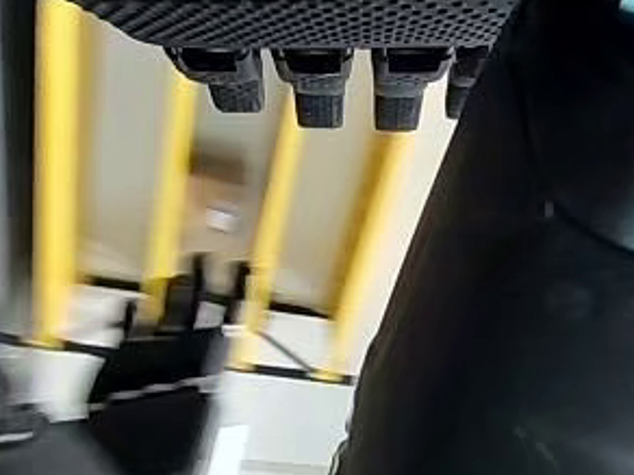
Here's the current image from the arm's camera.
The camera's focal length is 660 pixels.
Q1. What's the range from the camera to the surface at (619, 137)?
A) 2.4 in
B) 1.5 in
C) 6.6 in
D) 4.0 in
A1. A

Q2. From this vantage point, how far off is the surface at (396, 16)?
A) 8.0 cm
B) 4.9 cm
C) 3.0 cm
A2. A

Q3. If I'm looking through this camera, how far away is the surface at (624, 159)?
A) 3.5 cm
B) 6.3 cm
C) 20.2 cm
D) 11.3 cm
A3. B

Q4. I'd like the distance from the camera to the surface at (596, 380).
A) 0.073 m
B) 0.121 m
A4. A

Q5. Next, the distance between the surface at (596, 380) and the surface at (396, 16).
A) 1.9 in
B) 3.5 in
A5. A

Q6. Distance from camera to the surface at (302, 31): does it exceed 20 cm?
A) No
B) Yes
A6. A

